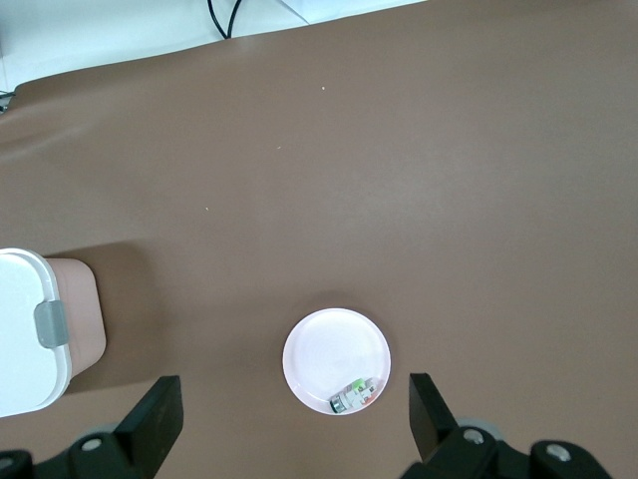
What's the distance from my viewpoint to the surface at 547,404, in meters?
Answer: around 0.649 meters
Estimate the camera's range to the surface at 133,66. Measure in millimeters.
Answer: around 692 millimeters
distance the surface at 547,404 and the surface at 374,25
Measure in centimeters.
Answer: around 71.3 centimeters
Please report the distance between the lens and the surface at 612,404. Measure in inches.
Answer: around 25.3 inches
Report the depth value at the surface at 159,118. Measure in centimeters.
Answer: around 68.9 centimeters
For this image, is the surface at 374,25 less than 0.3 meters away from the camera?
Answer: no
